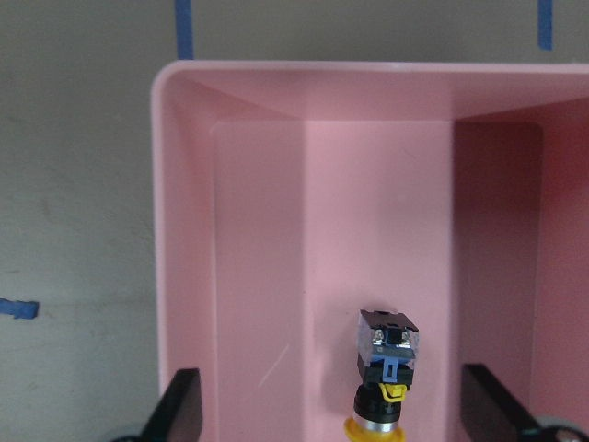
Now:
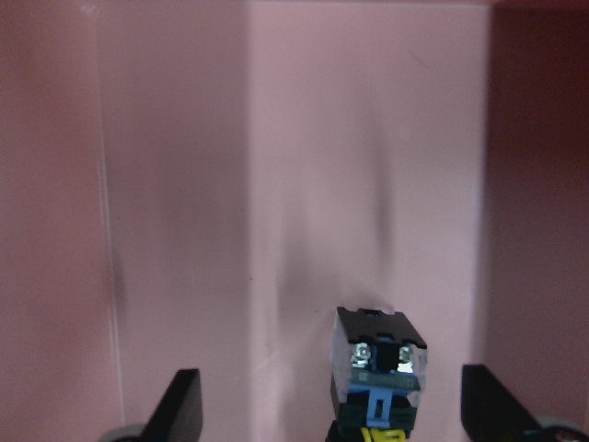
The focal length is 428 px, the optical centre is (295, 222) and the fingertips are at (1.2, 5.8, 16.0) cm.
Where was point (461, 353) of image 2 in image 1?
[443, 339]
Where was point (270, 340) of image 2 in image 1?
[316, 332]
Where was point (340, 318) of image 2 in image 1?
[363, 315]
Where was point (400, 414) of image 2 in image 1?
[403, 374]
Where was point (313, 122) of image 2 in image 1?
[345, 193]
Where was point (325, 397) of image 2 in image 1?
[353, 371]
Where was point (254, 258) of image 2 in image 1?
[307, 278]
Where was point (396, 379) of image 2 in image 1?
[400, 351]
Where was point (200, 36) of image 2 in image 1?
[275, 143]
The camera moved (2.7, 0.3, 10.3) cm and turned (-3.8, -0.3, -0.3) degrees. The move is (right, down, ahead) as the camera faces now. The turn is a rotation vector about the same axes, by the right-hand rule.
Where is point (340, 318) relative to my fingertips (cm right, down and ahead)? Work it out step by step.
Match in image 1: (363, 315)
Lens distortion: small
Without the rotation = (363, 315) rotated by (3.8, 0.3, 0.3) degrees = (364, 286)
Disparity in y = 286 - 318 = -32 px
Pixels from centre = 286 - 222 = 64 px
Depth = (focal length × move down - pixels from centre × move ahead) / disparity = (428 × 0.3 - 64 × 10.3) / (-32) = (128.4 - 659.2) / (-32) = -530.8 / (-32) = 16.6 cm
Right of the camera = (x - centre x) × depth / focal length = (340 - 295) × 16.6 / 428 = 1.7 cm
Down from the camera = (y - centre y) × depth / focal length = (318 - 222) × 16.6 / 428 = 3.7 cm
From the fingertips = (right, down, depth) - fingertips = (1.7, 3.7, 16.6) - (1.2, 5.8, 16.0) = (0.5, -2.1, 0.6) cm
Is that point where the fingertips would close? no
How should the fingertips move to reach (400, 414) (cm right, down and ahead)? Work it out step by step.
Match in image 1: (403, 374)
Lens distortion: small
Without the rotation = (403, 374) rotated by (3.8, 0.3, 0.3) degrees = (402, 343)
Disparity in y = 343 - 414 = -71 px
Pixels from centre = 343 - 222 = 121 px
Depth = (focal length × move down - pixels from centre × move ahead) / disparity = (428 × 0.3 - 121 × 10.3) / (-71) = (128.4 - 1246.3) / (-71) = -1117.9 / (-71) = 15.7 cm
Right of the camera = (x - centre x) × depth / focal length = (400 - 295) × 15.7 / 428 = 3.9 cm
Down from the camera = (y - centre y) × depth / focal length = (414 - 222) × 15.7 / 428 = 7.0 cm
From the fingertips = (right, down, depth) - fingertips = (3.9, 7.0, 15.7) - (1.2, 5.8, 16.0) = (2.7, 1.2, -0.3) cm
Is that point where the fingertips would close? maybe
